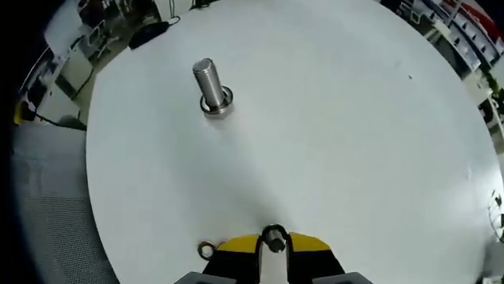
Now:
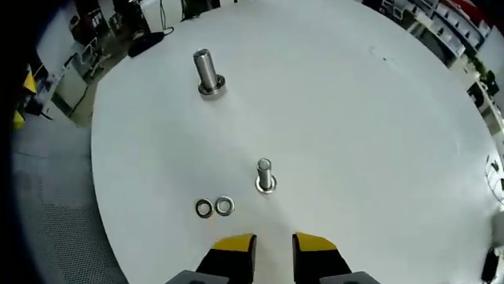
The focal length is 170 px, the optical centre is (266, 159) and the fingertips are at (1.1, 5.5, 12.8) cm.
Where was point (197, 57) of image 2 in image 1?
[198, 71]
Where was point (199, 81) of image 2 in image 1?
[201, 96]
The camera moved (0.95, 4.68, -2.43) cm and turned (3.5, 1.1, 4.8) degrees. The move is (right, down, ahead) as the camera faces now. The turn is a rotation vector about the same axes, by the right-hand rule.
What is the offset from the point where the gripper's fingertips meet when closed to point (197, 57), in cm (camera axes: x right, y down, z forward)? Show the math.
Same point in image 1: (198, 71)
Lens distortion: too large to triangulate
Estimated depth ≈ 14.2 cm
Right of the camera ≈ -7.1 cm
Down from the camera ≈ -10.6 cm
From the fingertips = (right, down, depth) - fingertips = (-7.1, -10.6, 14.2) - (1.1, 5.5, 12.8) = (-8.2, -16.1, 1.4) cm
Between the fingers? no
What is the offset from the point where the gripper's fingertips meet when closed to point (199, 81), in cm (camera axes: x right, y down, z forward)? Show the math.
Same point in image 1: (201, 96)
Lens distortion: too large to triangulate
Estimated depth ≈ 21.4 cm
Right of the camera ≈ -9.8 cm
Down from the camera ≈ -11.4 cm
From the fingertips = (right, down, depth) - fingertips = (-9.8, -11.4, 21.4) - (1.1, 5.5, 12.8) = (-10.9, -16.9, 8.6) cm
Between the fingers? no
